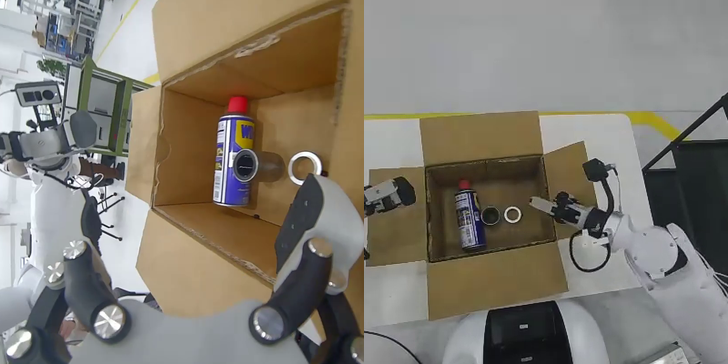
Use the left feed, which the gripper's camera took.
The difference in camera distance, the spot at pixel (165,297) minus the spot at pixel (256,251), is 7.1 cm.
Measured from the camera, the farther of the spot at pixel (53,182) and the can at (231,155) is the spot at pixel (53,182).
Compared with the spot at pixel (181,198), the spot at pixel (130,32) is farther from the lens by 291.6 cm.
Looking through the camera, the spot at pixel (73,49) is about 538.6 cm away.
From where the picture was taken, the spot at pixel (340,158) is about 13.6 cm away.
